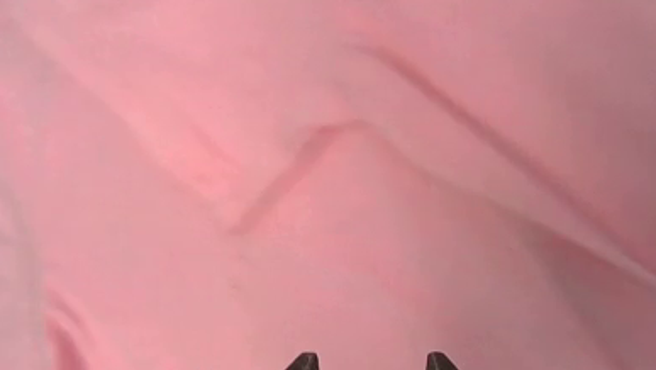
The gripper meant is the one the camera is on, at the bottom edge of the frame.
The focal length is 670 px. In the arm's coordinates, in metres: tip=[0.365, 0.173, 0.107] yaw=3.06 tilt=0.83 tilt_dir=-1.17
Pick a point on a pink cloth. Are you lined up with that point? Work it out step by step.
Pink cloth: at (234, 121)
Where the gripper would land if lowered vertically: (496, 300)
Offset right in the picture ≈ -0.110 m
Offset up in the picture ≈ 0.064 m
Picture right, in the arm's axes = (cos(yaw), sin(yaw)) = (cos(3.06), sin(3.06)) = (-0.997, 0.082)
Picture up, in the arm's axes = (-sin(yaw), cos(yaw)) = (-0.082, -0.997)
Move = offset right × picture right + offset up × picture up = -0.110 × (-0.997, 0.082) + 0.064 × (-0.082, -0.997) = (0.104, -0.073) m
New position = tip + move = (0.365, 0.173) + (0.104, -0.073) = (0.469, 0.100) m
Length of the move = √(0.104² + (-0.073)²) = 0.127 m
Lined up (within 0.02 m)? 0.127 ≥ 0.02, so no
